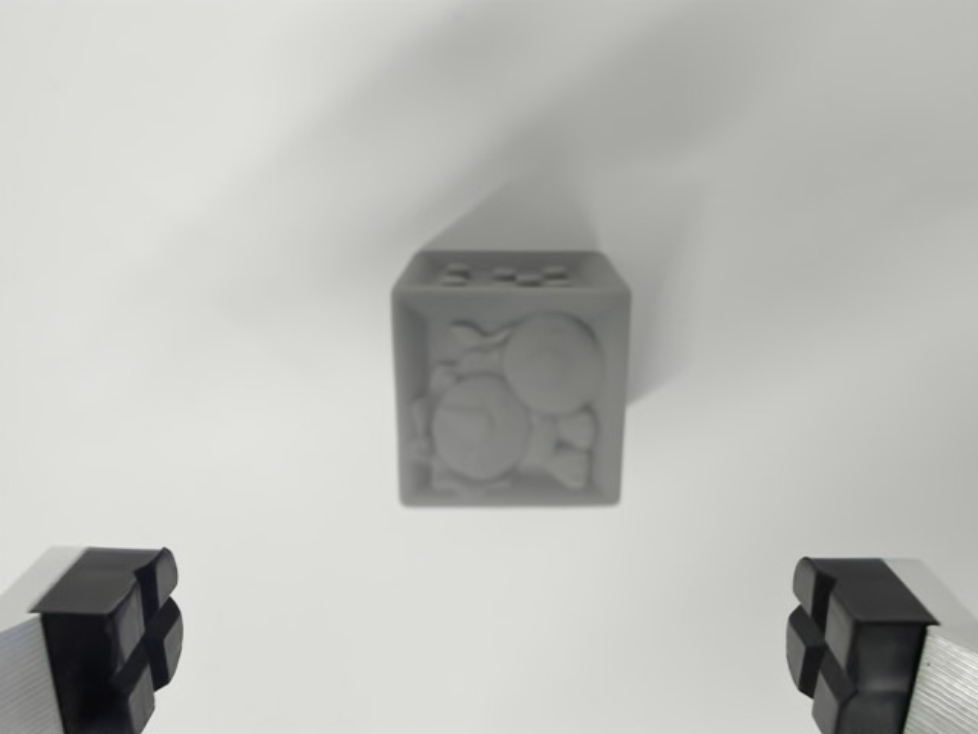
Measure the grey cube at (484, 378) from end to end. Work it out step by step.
Real size ≈ 5.3 cm
Edge pixels: (396, 378), (625, 378)
Size in the image = 625 - 396 = 229 px
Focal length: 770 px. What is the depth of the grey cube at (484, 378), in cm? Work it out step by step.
Distance = focal length × real size / size in the image = 770 × 5.3 / 229 = 17.8 cm
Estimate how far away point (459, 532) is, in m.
0.25
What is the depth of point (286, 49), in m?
0.20
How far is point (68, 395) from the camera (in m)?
0.24
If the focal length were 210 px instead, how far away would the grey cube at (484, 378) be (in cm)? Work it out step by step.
Distance = focal length × real size / size in the image = 210 × 5.3 / 229 = 4.9 cm
